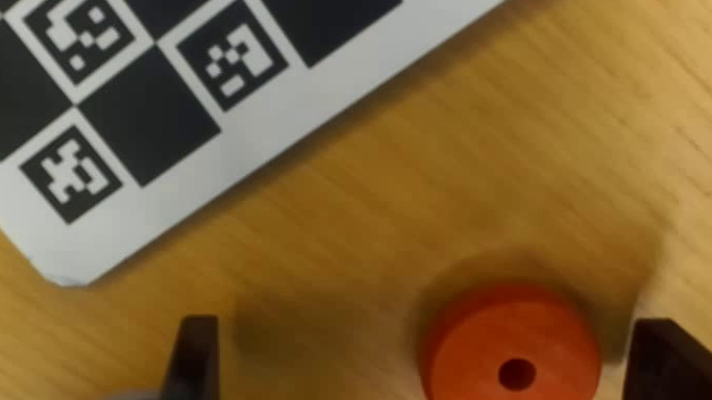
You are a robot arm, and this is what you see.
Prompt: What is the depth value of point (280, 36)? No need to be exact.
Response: About 0.14 m from the camera.

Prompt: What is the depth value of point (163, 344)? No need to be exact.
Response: About 0.17 m from the camera.

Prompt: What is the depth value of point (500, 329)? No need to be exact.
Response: About 0.16 m from the camera.

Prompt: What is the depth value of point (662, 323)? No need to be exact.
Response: About 0.16 m from the camera.

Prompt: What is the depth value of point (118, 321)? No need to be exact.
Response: About 0.16 m from the camera.

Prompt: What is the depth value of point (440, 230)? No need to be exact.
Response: About 0.16 m from the camera.

